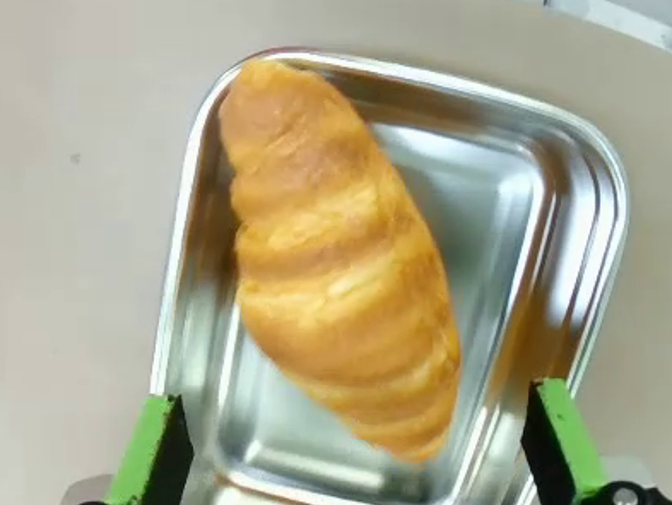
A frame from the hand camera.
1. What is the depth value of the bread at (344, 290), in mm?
152
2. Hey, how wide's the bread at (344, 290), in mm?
52
